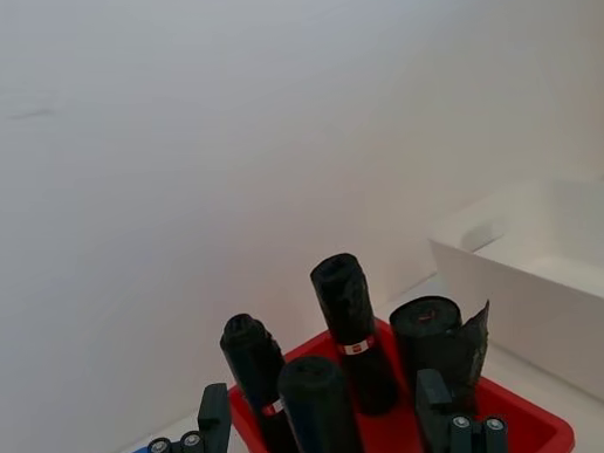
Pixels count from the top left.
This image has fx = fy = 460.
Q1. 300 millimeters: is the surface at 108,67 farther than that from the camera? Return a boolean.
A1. True

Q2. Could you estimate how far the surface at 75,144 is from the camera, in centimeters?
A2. 42.1 centimeters.

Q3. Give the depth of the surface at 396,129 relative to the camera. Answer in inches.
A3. 22.8 inches.

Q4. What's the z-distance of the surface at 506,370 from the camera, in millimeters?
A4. 452 millimeters.

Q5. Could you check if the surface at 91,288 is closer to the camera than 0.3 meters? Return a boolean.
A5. False

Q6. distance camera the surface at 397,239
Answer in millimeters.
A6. 617 millimeters.

